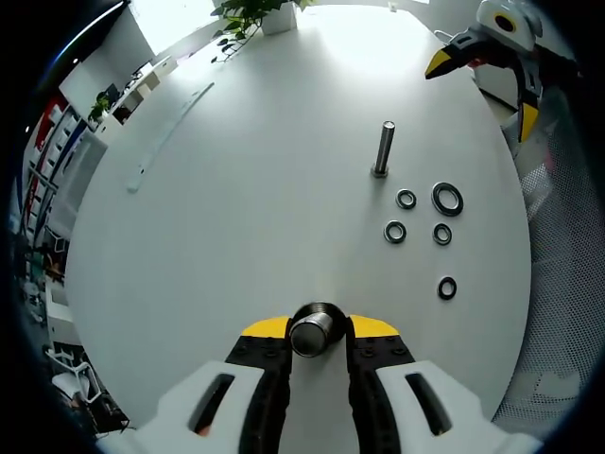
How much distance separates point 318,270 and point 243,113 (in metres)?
0.249

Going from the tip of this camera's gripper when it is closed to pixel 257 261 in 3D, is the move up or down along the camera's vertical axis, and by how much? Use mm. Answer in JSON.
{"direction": "up", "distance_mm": 33}

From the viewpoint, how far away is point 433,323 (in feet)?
0.417

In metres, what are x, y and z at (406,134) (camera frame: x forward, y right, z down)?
(0.191, 0.103, -0.109)

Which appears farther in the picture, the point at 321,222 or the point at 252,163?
the point at 252,163

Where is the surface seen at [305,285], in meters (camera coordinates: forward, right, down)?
(0.153, -0.008, 0.042)

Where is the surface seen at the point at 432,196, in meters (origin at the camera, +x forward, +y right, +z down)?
(0.161, 0.108, -0.032)

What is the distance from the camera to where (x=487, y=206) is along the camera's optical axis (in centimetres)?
15.0

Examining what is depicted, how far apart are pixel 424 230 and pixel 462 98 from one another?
0.907 feet

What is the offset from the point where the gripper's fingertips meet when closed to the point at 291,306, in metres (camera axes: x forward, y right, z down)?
(0.032, -0.023, 0.001)

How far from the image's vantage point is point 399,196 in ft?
0.546

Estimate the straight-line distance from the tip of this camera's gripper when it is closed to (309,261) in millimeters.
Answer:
56

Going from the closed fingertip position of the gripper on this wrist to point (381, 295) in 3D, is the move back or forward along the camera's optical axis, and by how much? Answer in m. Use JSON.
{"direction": "forward", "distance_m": 0.026}

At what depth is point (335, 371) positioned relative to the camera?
0.126m

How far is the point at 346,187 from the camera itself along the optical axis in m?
0.177

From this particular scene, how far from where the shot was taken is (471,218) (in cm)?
15.0

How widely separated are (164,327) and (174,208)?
0.469 feet

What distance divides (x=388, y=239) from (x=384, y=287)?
0.125ft

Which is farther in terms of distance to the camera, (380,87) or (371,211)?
(380,87)

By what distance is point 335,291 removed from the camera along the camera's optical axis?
0.148 meters

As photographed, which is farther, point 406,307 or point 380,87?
point 380,87

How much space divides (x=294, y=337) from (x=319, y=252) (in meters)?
0.085

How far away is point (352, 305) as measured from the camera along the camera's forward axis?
14.2 centimetres

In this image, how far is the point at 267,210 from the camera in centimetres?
18.0

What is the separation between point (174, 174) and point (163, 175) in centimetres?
3.2

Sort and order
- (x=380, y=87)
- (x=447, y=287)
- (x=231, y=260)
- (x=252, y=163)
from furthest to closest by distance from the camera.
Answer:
(x=380, y=87), (x=252, y=163), (x=231, y=260), (x=447, y=287)

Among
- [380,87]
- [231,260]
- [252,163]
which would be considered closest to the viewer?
[231,260]
